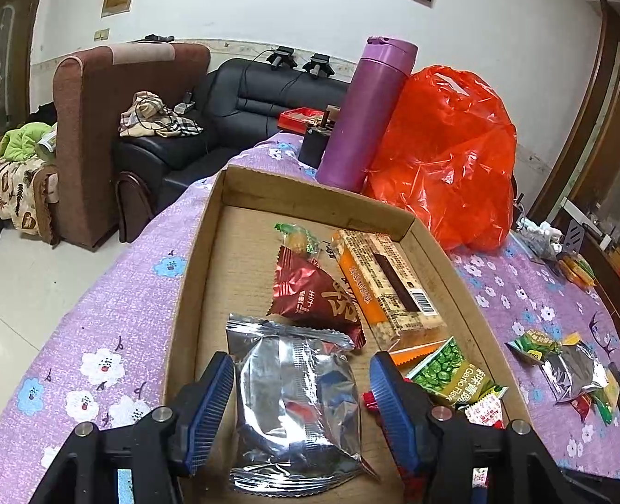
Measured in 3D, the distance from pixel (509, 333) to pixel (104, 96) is 143.0 centimeters.
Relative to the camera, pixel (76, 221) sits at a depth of 103.2 centimeters.
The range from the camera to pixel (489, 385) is 14.5 centimeters.
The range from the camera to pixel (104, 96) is 82.5 centimeters.
